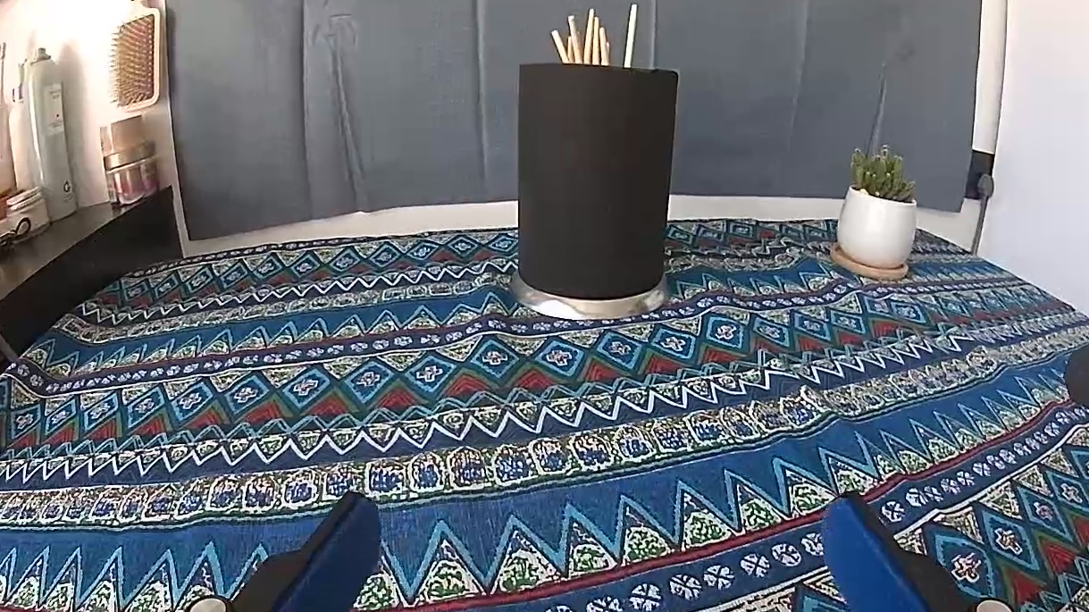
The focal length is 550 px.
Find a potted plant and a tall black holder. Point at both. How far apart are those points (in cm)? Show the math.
Potted plant: at (880, 210), depth ≈ 45.1 cm
Tall black holder: at (592, 129), depth ≈ 31.6 cm
Offset across the image ≈ 26.4 cm
Depth offset = 45.1 - 31.6 = 13.5 cm
Distance = √(offset across the image² + depth offset²) = √(26.4² + 13.5²) = 29.7 cm
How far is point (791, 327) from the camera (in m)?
0.367
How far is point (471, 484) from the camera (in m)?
0.217
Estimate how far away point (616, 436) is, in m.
0.250
